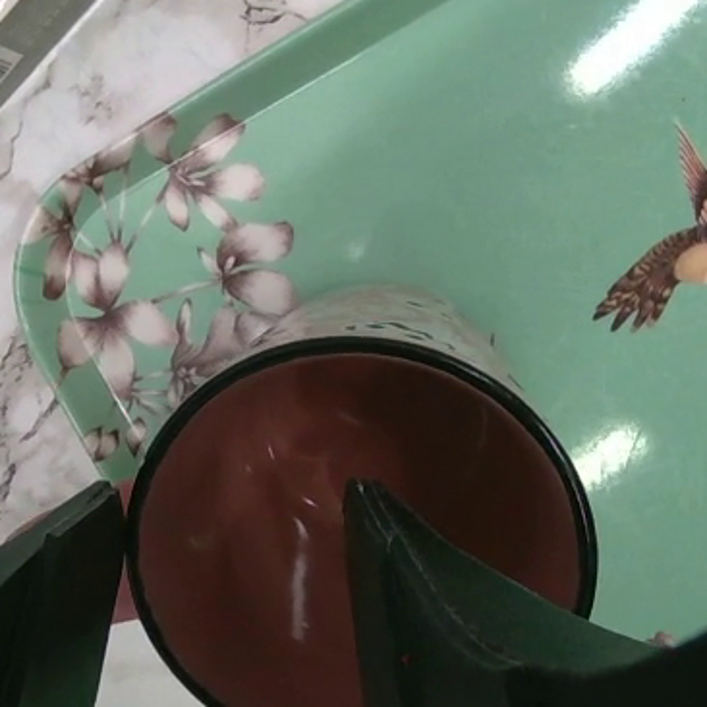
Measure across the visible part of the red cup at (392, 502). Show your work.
Real span ≈ 8.3 cm
Edges: (160, 656), (529, 412)
Span in pixels = √((529 − 160)² + (656 − 412)²) = 442 px
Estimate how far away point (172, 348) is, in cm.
26.0
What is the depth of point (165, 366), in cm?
26.2
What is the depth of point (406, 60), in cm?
22.7
